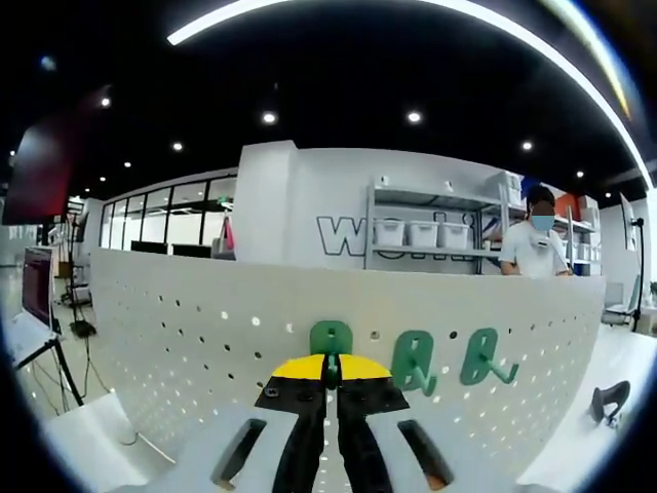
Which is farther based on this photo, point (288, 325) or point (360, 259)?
point (360, 259)

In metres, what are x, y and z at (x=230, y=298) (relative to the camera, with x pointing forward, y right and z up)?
(0.135, -0.069, -0.030)

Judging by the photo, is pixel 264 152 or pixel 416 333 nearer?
pixel 416 333

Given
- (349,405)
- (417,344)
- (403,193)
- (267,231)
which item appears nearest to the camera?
(349,405)

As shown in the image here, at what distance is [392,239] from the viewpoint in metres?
1.960

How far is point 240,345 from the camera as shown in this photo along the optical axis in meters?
0.134

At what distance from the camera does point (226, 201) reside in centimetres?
324.7

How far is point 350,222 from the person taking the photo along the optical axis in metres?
2.552

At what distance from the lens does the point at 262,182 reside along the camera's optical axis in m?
2.434

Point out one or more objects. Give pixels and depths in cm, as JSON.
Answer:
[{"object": "white perforated mounting plate", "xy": [185, 329], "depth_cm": 14.2}, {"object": "green hook", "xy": [331, 339], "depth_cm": 12.3}]

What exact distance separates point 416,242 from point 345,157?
1.464 m

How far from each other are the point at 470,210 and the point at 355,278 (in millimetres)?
2813

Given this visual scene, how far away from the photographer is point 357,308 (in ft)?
0.405

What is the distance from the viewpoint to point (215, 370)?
138 millimetres

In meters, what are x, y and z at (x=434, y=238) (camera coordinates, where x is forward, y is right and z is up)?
(1.889, 0.972, 0.147)

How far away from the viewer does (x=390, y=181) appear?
252.6 cm

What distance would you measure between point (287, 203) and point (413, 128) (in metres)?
1.929

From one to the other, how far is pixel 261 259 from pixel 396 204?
1.682m
